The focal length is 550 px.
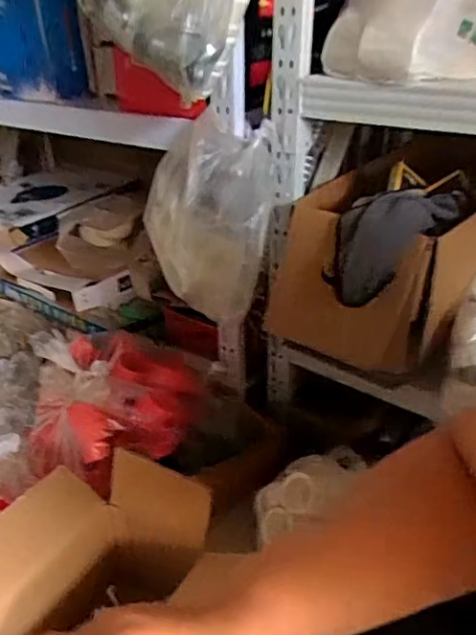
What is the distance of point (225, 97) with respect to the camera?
0.839m

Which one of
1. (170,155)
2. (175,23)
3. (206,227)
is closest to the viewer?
(175,23)

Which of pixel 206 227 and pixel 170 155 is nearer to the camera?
pixel 206 227

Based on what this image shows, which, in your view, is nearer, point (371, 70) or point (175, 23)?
point (175, 23)

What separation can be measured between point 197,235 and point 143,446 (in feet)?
1.160

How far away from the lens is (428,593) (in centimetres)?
31.0

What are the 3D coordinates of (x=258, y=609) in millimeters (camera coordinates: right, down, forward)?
(10, 143, 250)

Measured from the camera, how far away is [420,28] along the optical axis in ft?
2.355

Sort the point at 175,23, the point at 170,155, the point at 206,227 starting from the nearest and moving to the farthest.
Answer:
the point at 175,23
the point at 206,227
the point at 170,155

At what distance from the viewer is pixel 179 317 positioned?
1.196 meters

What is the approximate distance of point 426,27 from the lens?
72.0 cm

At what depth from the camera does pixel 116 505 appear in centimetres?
75.8

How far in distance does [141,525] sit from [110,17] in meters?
0.663

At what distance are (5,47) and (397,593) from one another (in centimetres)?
119.2

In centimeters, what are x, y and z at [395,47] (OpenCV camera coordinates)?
(18.3, -31.4, 72.5)

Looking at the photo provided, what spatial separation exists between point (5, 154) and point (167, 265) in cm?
123.8

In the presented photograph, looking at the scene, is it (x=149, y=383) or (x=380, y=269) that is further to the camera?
(x=149, y=383)

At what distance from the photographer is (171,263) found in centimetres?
89.4

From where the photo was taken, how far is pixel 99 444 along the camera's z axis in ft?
2.800

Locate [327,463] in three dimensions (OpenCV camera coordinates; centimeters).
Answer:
(14.5, 24.4, 89.0)

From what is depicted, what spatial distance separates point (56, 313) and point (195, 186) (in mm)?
758

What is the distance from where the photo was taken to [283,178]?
0.929 metres

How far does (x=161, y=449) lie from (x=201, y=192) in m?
0.420
